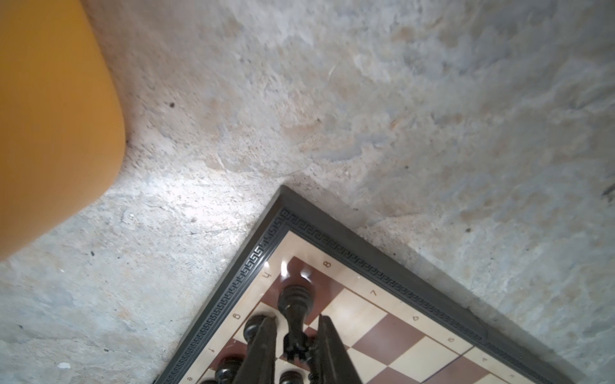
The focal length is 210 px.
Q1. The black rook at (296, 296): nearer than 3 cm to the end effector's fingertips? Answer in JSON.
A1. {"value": true}

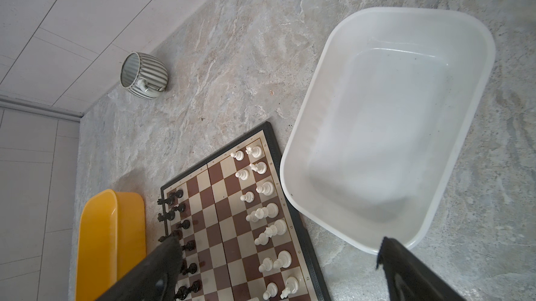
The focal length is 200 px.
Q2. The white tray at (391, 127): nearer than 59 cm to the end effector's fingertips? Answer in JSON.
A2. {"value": true}

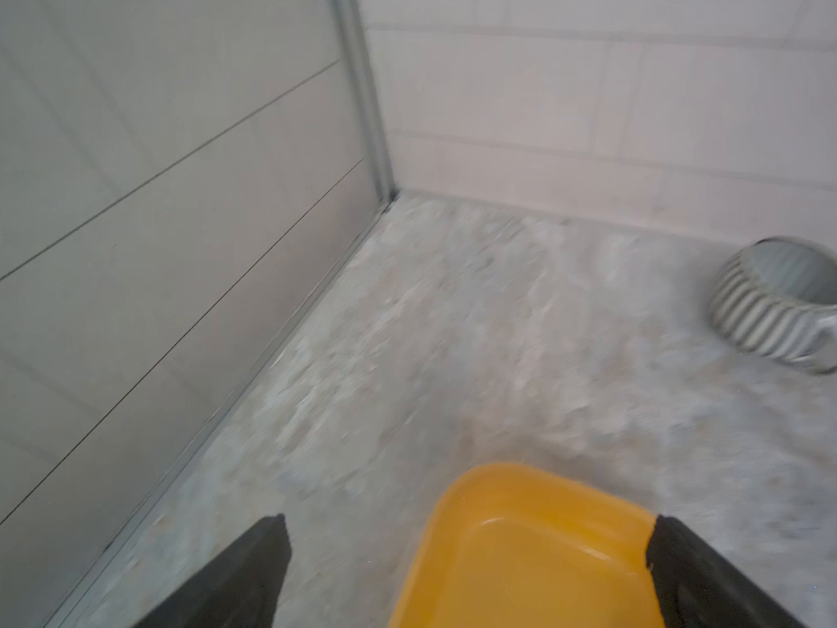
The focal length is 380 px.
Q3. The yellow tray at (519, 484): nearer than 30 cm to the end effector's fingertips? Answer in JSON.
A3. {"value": true}

